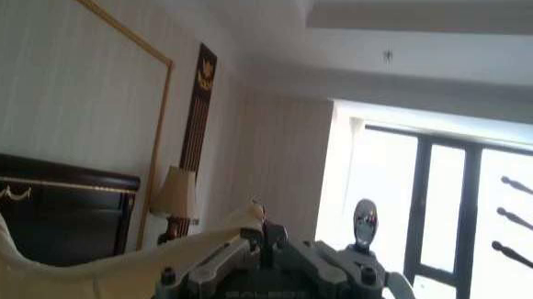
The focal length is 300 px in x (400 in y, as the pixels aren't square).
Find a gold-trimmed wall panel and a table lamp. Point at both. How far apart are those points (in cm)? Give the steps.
Gold-trimmed wall panel: pixel (129, 121), depth ≈ 230.6 cm
Table lamp: pixel (175, 196), depth ≈ 247.6 cm
Offset across the image ≈ 56.1 cm
Depth offset = 247.6 - 230.6 = 17.0 cm
Straight-line distance = √(offset across the image² + depth offset²) = √(56.1² + 17.0²) = 58.6 cm
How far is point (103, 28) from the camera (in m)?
2.018
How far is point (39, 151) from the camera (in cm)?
171.6
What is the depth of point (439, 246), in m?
3.984
